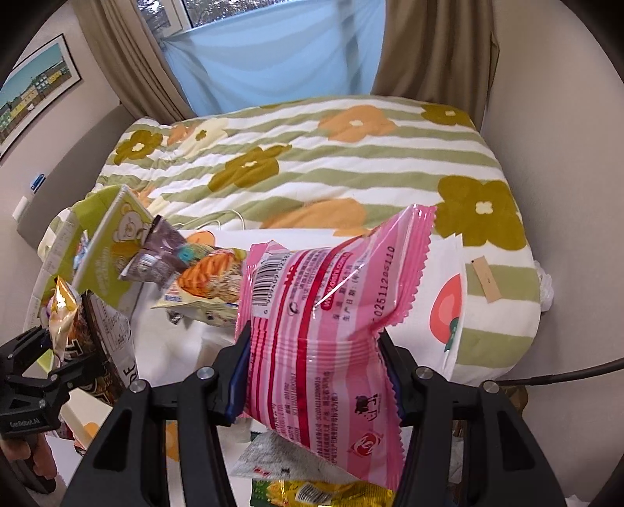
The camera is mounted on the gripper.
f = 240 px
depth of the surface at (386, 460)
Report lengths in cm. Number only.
6.6
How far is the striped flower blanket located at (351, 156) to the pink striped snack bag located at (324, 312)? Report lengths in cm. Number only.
67.9
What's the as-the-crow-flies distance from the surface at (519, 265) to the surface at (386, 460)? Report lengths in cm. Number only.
51.0
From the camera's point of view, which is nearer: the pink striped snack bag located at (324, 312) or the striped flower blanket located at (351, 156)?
pink striped snack bag
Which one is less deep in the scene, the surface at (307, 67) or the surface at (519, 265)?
surface at (519, 265)
